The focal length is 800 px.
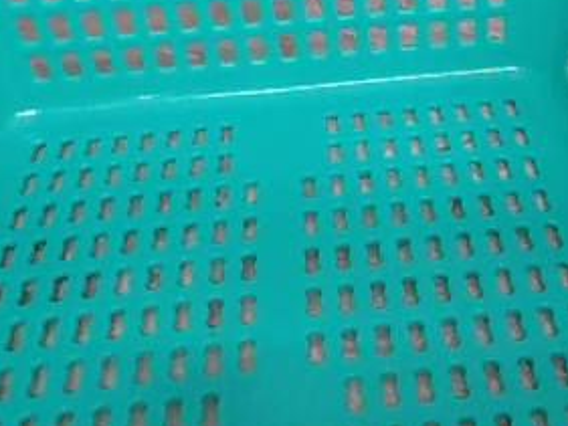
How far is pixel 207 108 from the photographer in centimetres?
28.7

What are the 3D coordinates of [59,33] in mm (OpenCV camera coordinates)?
(-74, -61, 283)

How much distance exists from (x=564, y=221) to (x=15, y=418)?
0.520 feet

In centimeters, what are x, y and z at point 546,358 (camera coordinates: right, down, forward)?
(6.8, 3.8, 19.9)

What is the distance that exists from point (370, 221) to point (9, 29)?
13.7 centimetres

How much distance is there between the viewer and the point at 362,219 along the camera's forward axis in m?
0.24

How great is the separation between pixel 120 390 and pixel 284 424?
0.145ft

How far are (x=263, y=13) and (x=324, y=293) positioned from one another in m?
0.10

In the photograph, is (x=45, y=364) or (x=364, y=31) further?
(x=364, y=31)

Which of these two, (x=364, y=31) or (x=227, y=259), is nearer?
(x=227, y=259)

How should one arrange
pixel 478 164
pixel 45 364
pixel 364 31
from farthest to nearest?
pixel 364 31 > pixel 478 164 > pixel 45 364

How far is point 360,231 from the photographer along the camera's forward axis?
23.9cm

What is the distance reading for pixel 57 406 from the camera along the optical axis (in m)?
0.21

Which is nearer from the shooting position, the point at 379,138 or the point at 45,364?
the point at 45,364

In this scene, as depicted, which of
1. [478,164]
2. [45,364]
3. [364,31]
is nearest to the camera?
[45,364]

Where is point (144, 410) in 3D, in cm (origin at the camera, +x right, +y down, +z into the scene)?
(-3.4, 5.0, 21.2)

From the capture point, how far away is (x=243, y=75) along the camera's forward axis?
286mm

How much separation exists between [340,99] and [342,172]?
0.04 m

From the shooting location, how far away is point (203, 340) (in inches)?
8.69

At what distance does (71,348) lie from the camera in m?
0.23

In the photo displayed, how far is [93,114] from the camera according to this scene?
0.29m

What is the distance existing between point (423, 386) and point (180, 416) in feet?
0.20

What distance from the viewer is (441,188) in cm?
24.6
